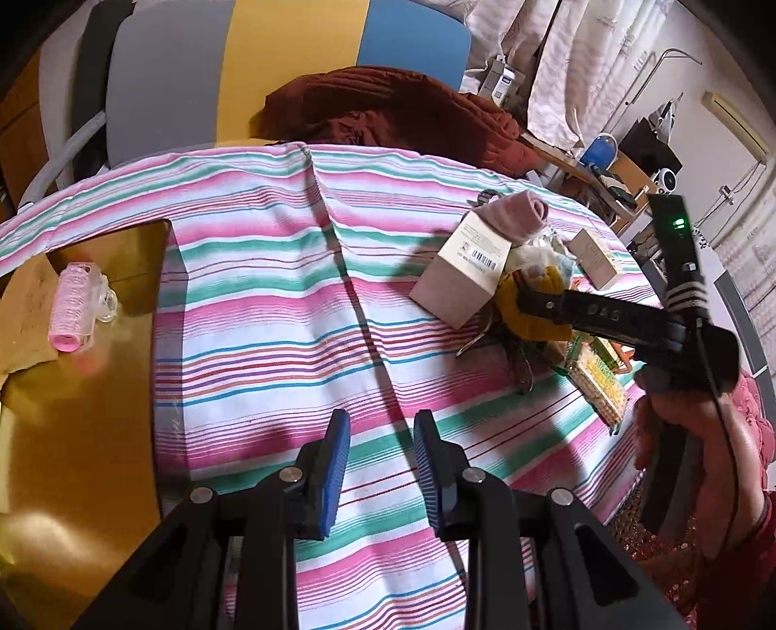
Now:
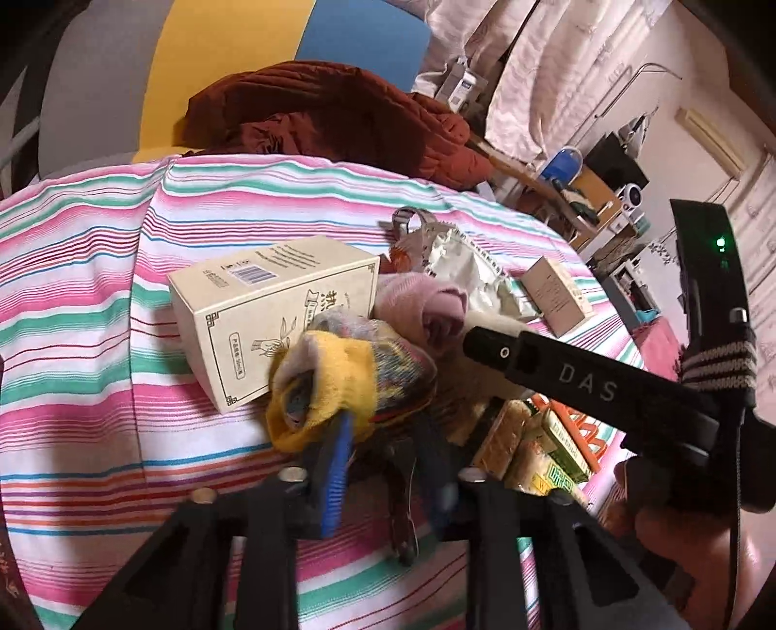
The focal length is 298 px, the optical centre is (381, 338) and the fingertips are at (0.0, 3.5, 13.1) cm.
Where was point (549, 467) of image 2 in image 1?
[597, 360]
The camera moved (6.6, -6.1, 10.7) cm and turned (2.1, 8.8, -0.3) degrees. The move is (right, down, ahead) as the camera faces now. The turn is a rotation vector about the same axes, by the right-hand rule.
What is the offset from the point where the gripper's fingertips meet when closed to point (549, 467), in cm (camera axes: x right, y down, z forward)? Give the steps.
In image 1: (597, 360)
Lens distortion: too large to triangulate
Depth ≈ 18.2 cm
Right of the camera ≈ 12.6 cm
Down from the camera ≈ 9.6 cm
Offset = (right, down, depth) - fingertips = (12.6, 9.6, 18.2) - (0.0, 3.5, 13.1) = (12.6, 6.1, 5.1) cm
Between the fingers? no
